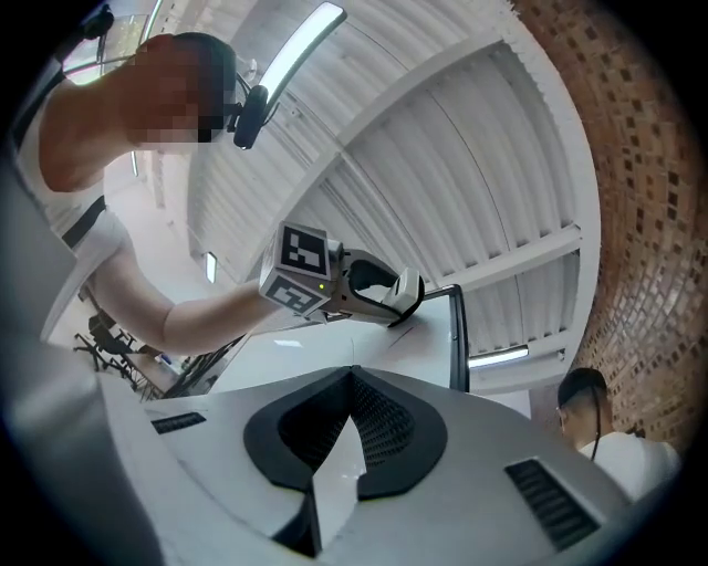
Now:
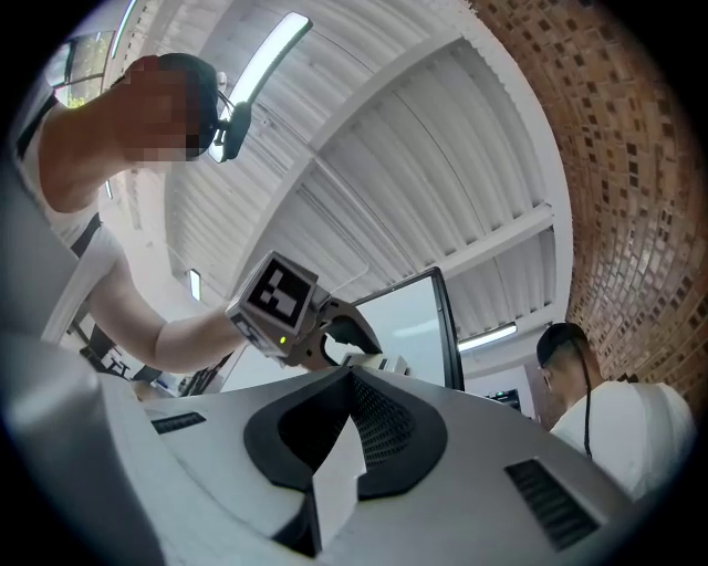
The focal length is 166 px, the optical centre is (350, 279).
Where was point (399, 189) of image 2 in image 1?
[425, 193]
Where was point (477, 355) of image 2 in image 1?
[483, 373]
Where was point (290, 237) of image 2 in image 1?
hidden
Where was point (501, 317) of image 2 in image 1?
[514, 338]
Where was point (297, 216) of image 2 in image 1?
[317, 210]
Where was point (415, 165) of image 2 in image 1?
[444, 169]
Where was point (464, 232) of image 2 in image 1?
[487, 245]
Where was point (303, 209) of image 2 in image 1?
[324, 204]
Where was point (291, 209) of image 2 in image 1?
[312, 202]
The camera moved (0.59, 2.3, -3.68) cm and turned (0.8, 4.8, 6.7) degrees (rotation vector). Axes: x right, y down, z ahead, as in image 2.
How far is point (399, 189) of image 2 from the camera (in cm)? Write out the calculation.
Match in image 1: (425, 193)
Lens distortion: too large to triangulate
Estimated depth: about 132.3 cm
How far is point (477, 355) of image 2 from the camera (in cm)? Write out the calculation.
Match in image 1: (483, 373)
Lens distortion: too large to triangulate
Estimated depth: about 218.9 cm
